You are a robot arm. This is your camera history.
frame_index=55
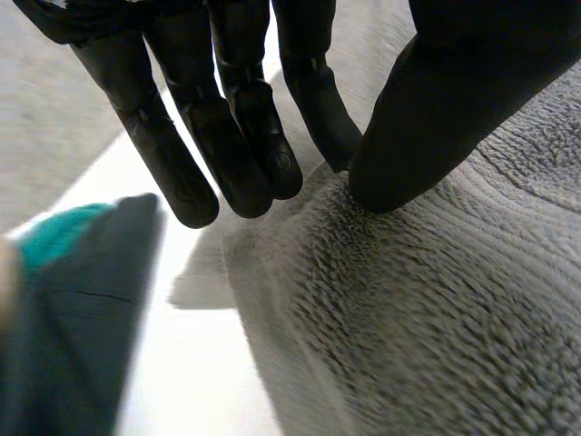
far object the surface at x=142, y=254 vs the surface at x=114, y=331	The surface at x=142, y=254.
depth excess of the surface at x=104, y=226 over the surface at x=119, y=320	3.9 centimeters.
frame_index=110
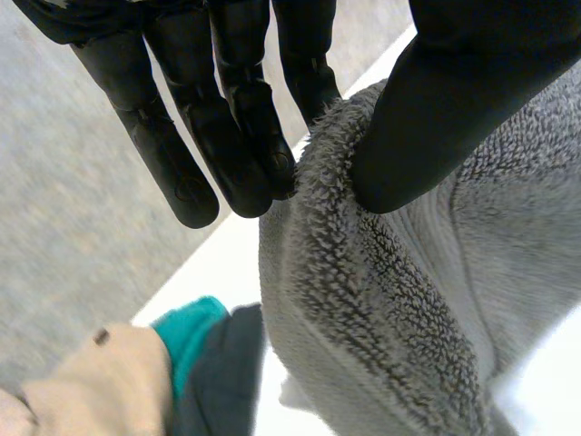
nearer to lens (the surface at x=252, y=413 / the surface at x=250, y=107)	The surface at x=250, y=107.
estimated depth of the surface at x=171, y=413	28.0 centimeters.
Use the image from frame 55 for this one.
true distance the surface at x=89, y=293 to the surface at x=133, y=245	4.4 centimeters.
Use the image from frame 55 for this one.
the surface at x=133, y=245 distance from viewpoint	24.8 centimeters.
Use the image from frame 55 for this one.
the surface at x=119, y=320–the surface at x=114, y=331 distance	0.8 centimeters.
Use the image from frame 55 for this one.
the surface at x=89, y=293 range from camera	21.5 centimeters.
